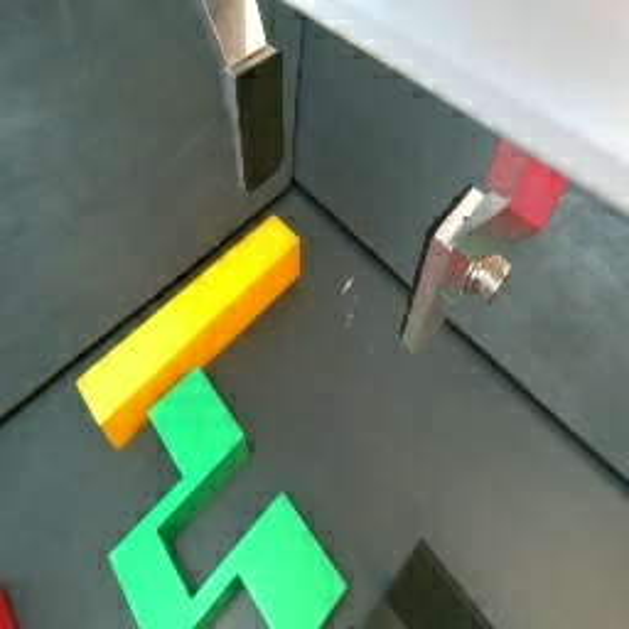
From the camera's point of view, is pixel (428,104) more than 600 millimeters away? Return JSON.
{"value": false}
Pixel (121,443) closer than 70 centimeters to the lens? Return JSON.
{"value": true}
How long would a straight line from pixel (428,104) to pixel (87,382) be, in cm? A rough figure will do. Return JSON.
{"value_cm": 34}
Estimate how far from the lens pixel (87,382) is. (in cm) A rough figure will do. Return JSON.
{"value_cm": 29}
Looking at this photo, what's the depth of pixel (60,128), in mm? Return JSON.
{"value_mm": 316}
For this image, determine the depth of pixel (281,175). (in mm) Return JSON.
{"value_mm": 428}
